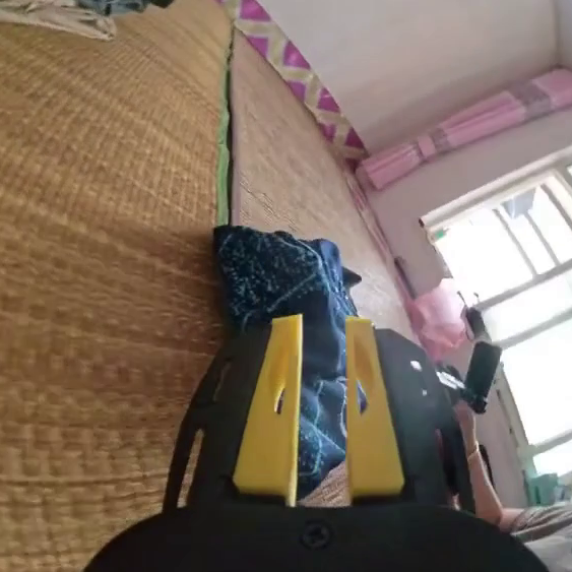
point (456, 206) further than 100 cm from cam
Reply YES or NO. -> YES
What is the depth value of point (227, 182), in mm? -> 397 mm
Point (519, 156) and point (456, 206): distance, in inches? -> 26.2 in
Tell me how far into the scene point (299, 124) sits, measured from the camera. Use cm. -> 123.3 cm
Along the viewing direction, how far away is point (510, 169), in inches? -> 62.3 in
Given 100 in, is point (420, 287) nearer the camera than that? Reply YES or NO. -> YES
